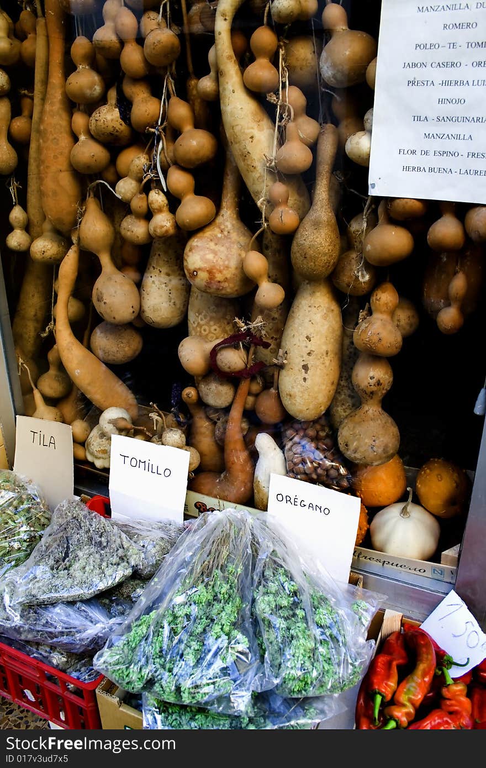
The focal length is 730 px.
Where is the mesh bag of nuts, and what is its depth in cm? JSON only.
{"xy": [314, 454], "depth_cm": 114.1}
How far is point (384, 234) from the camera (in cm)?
99.3
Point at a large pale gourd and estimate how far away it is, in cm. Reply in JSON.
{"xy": [82, 356], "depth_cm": 130.5}
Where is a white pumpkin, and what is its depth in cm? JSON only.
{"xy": [405, 531], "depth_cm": 111.9}
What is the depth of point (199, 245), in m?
1.104
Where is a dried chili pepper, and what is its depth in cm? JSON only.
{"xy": [412, 681], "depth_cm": 98.8}
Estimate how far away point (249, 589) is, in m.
1.003
